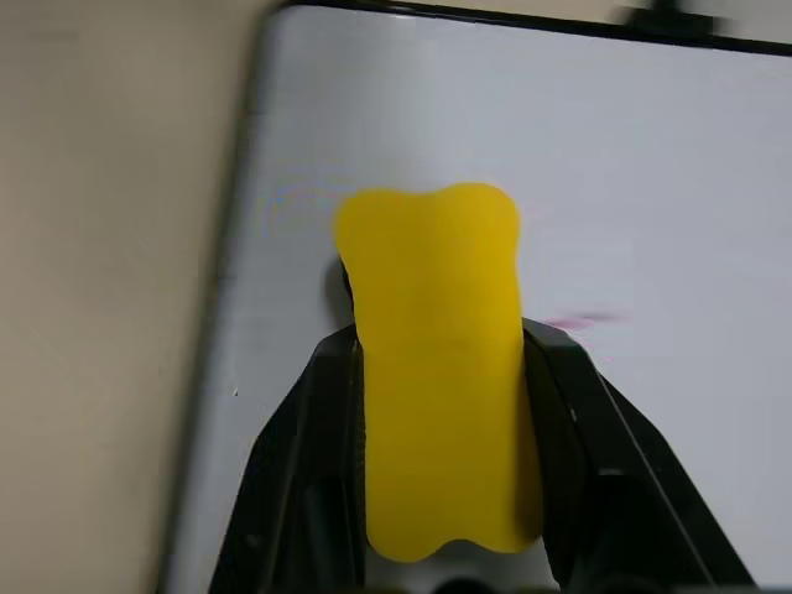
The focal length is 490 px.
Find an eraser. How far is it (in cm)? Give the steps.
Position in the image: (436, 358)
Edges: (423, 191), (452, 539)
Size in the image = sqrt((452 - 423)^2 + (539 - 191)^2) = 349 px
Real size: about 6.1 cm
Distance from the camera = focal length * real size / size in the image = 490 * 6.1 / 349 = 8.6 cm
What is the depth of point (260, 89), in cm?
13.3
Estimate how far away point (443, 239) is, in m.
0.090
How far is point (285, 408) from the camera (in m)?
0.072
